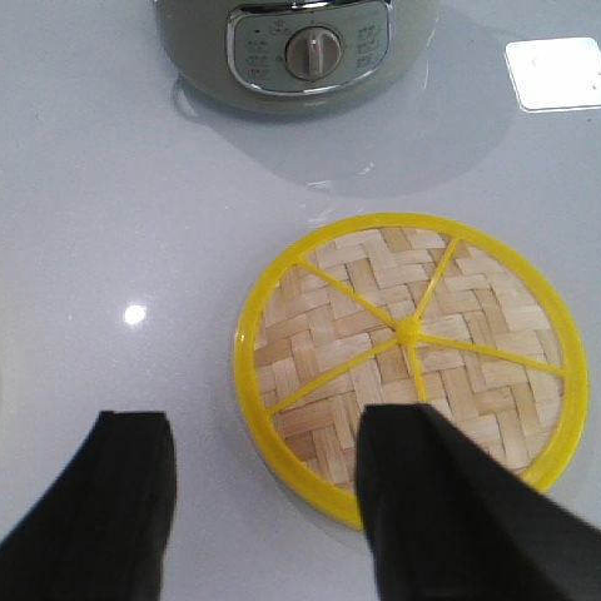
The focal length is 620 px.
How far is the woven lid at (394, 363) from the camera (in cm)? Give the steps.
Real size ≈ 21.6 cm
Endpoints: (240, 395), (573, 328)
Size in pixels = √((573 - 240)² + (395 - 328)²) = 340 px
Distance from the camera = focal length · real size / size in pixels = 620 · 21.6 / 340 = 39.4 cm
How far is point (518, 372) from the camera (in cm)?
37.3
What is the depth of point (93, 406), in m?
0.412
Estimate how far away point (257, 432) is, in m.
0.375
